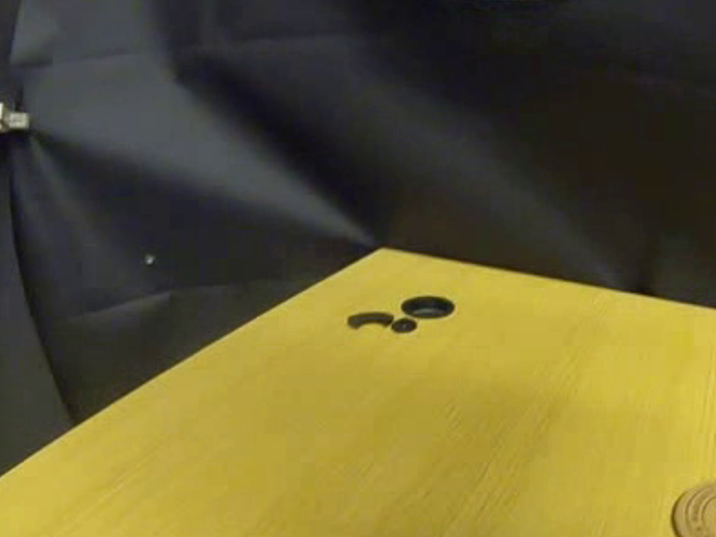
Let me check the distance from the surface at x=591, y=244 to the surface at x=407, y=403. [millimeters]
Answer:
285
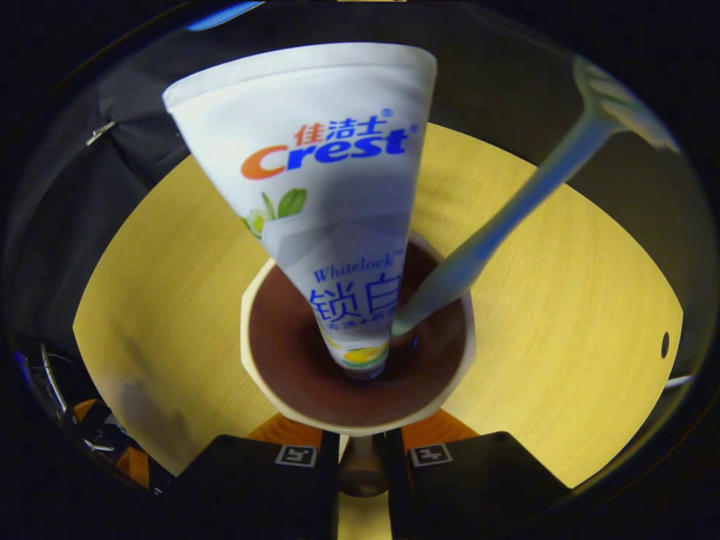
Let me check the distance from the surface at x=184, y=271 to the surface at x=493, y=369. [millimeters]
Answer:
355
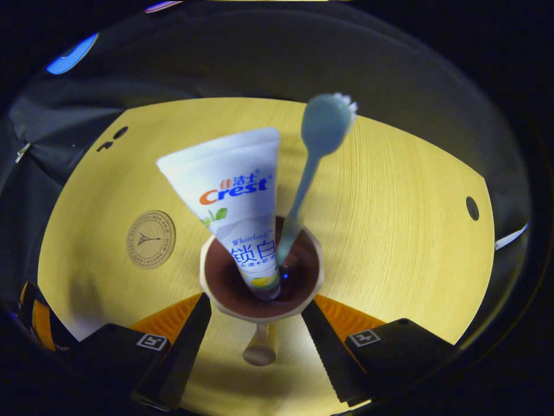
Let me check the distance from the surface at x=152, y=101 to the surface at x=134, y=111. [millimeters]
Answer:
102
